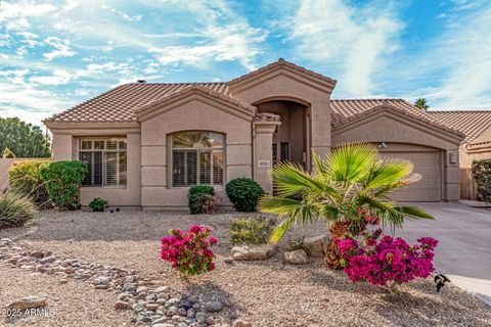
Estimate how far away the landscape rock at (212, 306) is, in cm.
406.6
